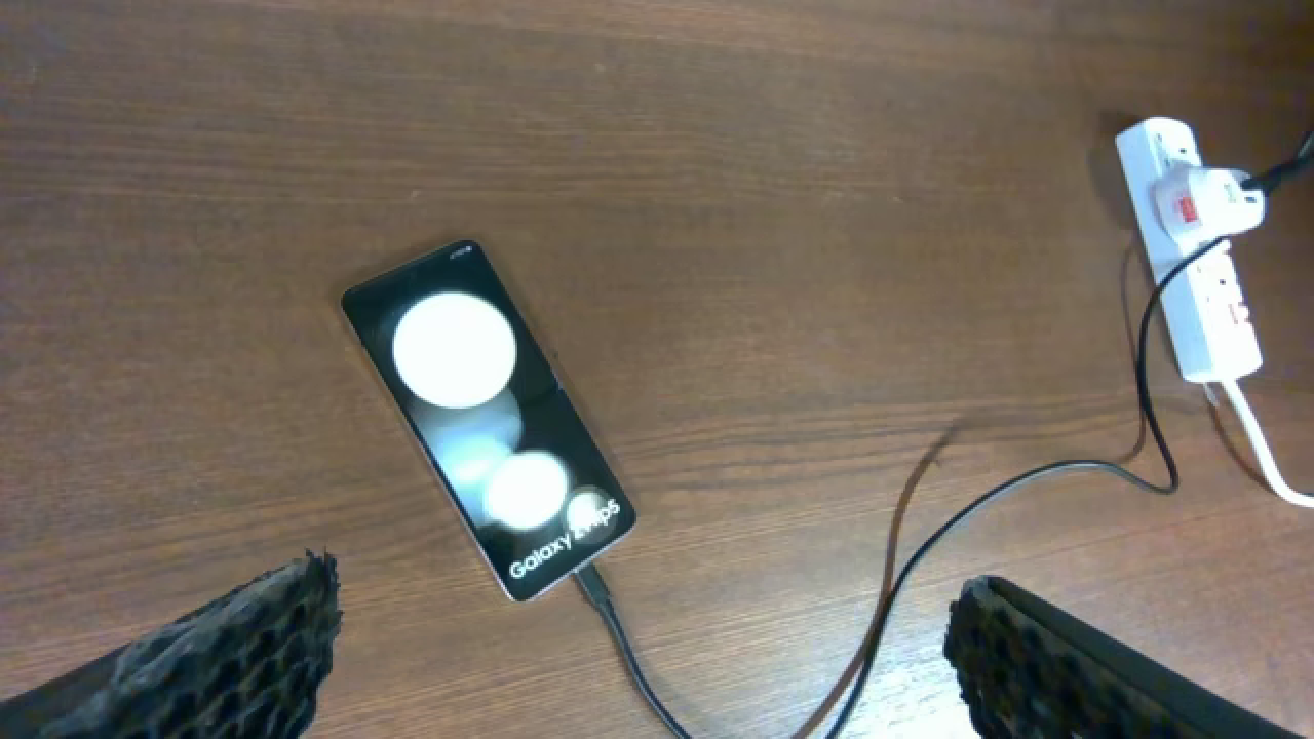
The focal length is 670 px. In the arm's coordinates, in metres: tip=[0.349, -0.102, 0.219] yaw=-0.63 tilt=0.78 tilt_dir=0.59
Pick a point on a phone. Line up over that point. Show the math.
Phone: pixel (536, 493)
Where the gripper would land: (495, 568)
Error right in the picture ≈ 0.017 m
Error up in the picture ≈ 0.034 m
Picture right, in the arm's axes = (cos(yaw), sin(yaw)) = (cos(-0.63), sin(-0.63)) = (0.808, -0.589)
Picture up, in the arm's axes = (-sin(yaw), cos(yaw)) = (0.589, 0.808)
Move = error right × picture right + error up × picture up = 0.017 × (0.808, -0.589) + 0.034 × (0.589, 0.808) = (0.034, 0.017) m
Goal = tip + move = (0.349, -0.102) + (0.034, 0.017) = (0.383, -0.085) m
Distance to move = √(0.034² + 0.017²) = 0.038 m
Lined up before the move (within 0.02 m)? 0.038 ≥ 0.02, so no
